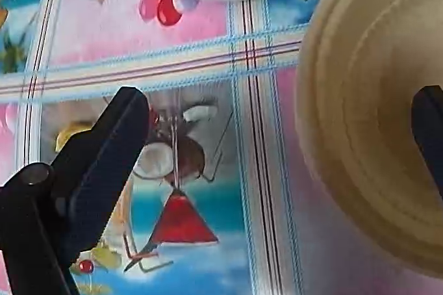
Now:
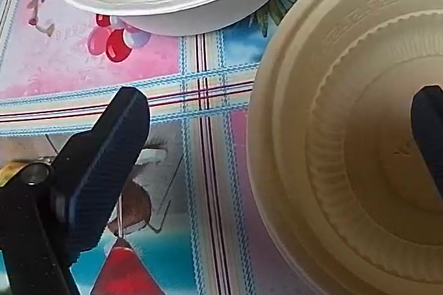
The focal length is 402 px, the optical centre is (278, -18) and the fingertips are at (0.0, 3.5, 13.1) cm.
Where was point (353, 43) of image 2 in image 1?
[386, 10]
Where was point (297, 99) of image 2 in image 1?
[340, 62]
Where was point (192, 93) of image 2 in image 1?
[240, 54]
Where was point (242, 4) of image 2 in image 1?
out of view
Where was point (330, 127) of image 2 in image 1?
[367, 86]
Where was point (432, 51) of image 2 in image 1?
out of view
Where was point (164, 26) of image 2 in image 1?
out of view
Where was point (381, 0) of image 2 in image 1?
out of view
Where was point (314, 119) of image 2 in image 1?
[354, 79]
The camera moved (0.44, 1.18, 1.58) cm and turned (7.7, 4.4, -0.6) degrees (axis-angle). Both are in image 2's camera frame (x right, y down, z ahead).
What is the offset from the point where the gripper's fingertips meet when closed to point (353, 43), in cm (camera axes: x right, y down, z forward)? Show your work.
Same point in image 1: (386, 10)
Lens distortion: small
Corrected for the turn = (386, 10) rotated by (-7.7, -4.4, 0.6) degrees = (355, 65)
Disparity in y = 65 − 43 = 22 px
Pixels from centre = 65 − (-18) = 83 px
Depth = (focal length × move down − pixels from centre × move ahead) / disparity = (402 × 1.18 − 83 × 1.58) / 22 = (474.36 − 131.14) / 22 = 343.22 / 22 = 15.6 cm
Right of the camera = (x − centre x) × depth / focal length = (353 − 278) × 15.6 / 402 = 2.9 cm
Down from the camera = (y − centre y) × depth / focal length = (43 − (-18)) × 15.6 / 402 = 2.4 cm
From the fingertips = (right, down, depth) − fingertips = (2.9, 2.4, 15.6) − (0.0, 3.5, 13.1) = (2.9, -1.1, 2.5) cm
Is that point where the fingertips would close? no
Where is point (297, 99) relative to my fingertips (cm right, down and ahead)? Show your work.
Same point in image 1: (340, 62)
Lens distortion: too large to triangulate
Depth ≈ 13.3 cm
Right of the camera = (x − centre x) × depth / focal length = (297 − 278) × 13.3 / 402 = 0.6 cm
Down from the camera = (y − centre y) × depth / focal length = (99 − (-18)) × 13.3 / 402 = 3.9 cm
From the fingertips = (right, down, depth) − fingertips = (0.6, 3.9, 13.3) − (0.0, 3.5, 13.1) = (0.6, 0.4, 0.2) cm
Is that point where the fingertips would close? yes
